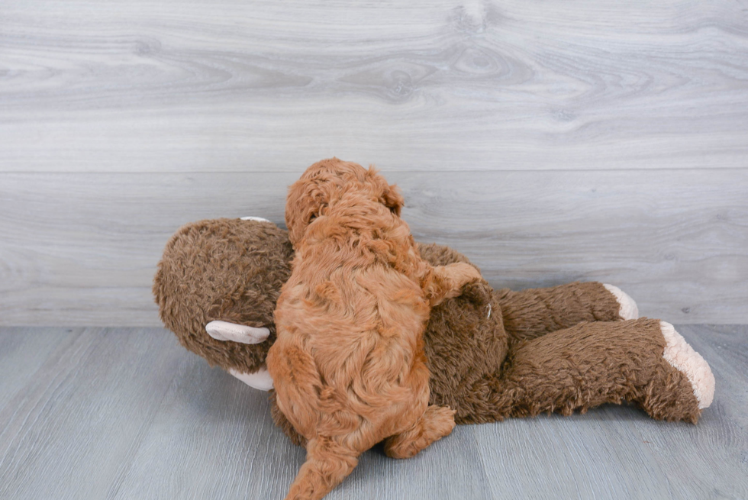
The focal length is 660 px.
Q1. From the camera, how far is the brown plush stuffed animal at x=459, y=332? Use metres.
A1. around 0.630 metres

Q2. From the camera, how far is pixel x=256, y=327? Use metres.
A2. around 0.588 metres

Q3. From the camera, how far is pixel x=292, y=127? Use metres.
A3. around 0.703 metres

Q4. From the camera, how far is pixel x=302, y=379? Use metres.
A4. around 0.528 metres

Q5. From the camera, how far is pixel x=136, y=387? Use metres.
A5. around 0.699 metres

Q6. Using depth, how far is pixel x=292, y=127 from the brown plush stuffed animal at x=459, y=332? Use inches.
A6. around 10.9 inches

